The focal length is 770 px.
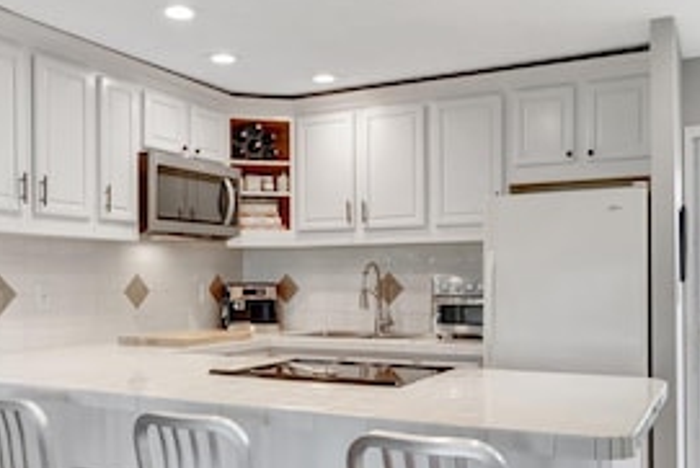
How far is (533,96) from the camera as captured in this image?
3975 mm

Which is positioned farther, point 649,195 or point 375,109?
point 375,109

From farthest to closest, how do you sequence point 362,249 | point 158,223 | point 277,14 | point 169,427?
point 362,249
point 158,223
point 277,14
point 169,427

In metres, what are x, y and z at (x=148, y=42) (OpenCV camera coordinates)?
(-0.92, -0.86, 3.60)

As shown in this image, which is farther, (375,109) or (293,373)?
(375,109)

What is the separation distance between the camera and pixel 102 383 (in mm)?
2349

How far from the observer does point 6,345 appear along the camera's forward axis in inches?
137

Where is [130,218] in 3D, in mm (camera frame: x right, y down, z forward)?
(-1071, -67, 3778)

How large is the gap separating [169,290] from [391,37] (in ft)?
6.46

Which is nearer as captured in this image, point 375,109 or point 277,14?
point 277,14

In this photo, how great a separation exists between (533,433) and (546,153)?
251 cm

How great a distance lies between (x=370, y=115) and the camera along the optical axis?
14.5ft

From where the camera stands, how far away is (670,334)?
327 cm

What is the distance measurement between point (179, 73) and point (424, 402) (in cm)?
271

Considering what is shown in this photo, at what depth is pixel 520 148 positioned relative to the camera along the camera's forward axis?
13.1 feet

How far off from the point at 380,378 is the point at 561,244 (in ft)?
4.19

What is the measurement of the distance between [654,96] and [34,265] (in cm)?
293

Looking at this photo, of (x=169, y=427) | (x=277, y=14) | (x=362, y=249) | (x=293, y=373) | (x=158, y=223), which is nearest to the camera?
(x=169, y=427)

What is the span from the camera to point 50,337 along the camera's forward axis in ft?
12.1

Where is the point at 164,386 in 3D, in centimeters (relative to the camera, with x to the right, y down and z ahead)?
(-57, 47, 232)

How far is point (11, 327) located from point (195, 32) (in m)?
1.57

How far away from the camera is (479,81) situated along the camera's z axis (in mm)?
4119

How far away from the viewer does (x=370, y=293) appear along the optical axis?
4719 millimetres
